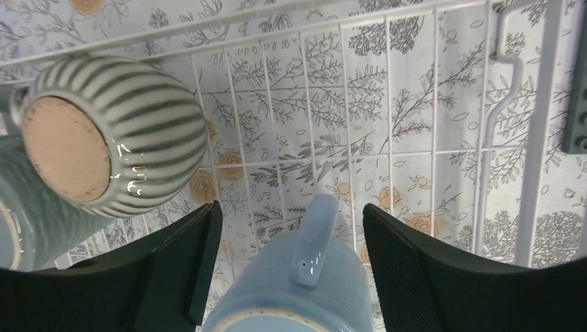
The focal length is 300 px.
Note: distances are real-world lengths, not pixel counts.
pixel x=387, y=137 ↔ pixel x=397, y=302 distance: 16.0 cm
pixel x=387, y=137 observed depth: 23.7 cm
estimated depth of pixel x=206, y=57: 25.3 cm
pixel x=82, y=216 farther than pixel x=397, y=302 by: 11.5 cm
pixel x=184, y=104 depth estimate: 18.6 cm
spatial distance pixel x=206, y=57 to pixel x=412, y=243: 22.9 cm
